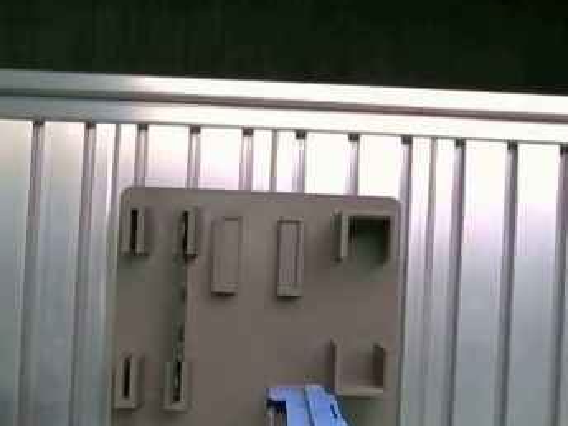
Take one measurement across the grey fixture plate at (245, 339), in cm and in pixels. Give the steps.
True span ≈ 21.1 cm
Edge pixels: (113, 333), (400, 350)
Apparent span = sqrt((400 - 113)^2 + (350 - 333)^2) = 288 px
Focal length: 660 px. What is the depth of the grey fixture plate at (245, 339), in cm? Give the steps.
Distance from the camera = focal length * true span / apparent span = 660 * 21.1 / 288 = 48.4 cm
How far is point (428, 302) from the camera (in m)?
0.489
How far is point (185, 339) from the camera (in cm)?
47.7
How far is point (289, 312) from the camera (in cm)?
47.7
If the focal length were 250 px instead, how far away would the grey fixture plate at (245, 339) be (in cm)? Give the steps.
Distance from the camera = focal length * true span / apparent span = 250 * 21.1 / 288 = 18.3 cm
